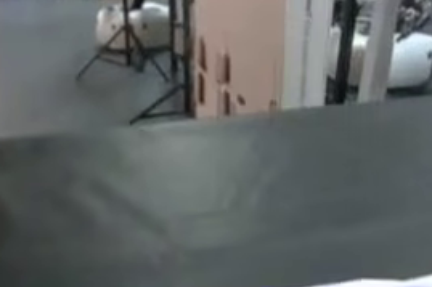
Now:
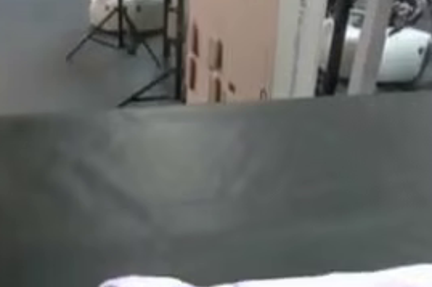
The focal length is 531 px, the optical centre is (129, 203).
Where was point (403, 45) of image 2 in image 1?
[412, 50]
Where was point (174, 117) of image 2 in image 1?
[185, 132]
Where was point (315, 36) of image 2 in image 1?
[322, 45]
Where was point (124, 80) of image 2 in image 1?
[133, 97]
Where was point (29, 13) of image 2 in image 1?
[37, 36]
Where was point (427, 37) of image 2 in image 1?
out of view
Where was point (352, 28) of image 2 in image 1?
[359, 35]
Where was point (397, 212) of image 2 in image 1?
[413, 217]
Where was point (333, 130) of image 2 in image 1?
[344, 138]
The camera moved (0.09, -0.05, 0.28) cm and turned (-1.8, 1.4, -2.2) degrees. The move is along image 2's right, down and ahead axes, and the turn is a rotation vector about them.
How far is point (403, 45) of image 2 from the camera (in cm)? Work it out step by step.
In image 1: (412, 50)
Lens distortion: small
Corrected for the turn = (412, 50) rotated by (1.8, -1.4, 2.2) degrees = (404, 45)
Parallax in x = 404 - 403 = 1 px, too small to triangulate
Estimated depth ≈ 257.1 cm
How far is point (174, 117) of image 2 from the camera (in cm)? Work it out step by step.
In image 1: (185, 132)
Lens distortion: small
Corrected for the turn = (185, 132) rotated by (1.8, -1.4, 2.2) degrees = (175, 117)
Parallax in x = 175 - 174 = 1 px, too small to triangulate
Estimated depth ≈ 45.1 cm
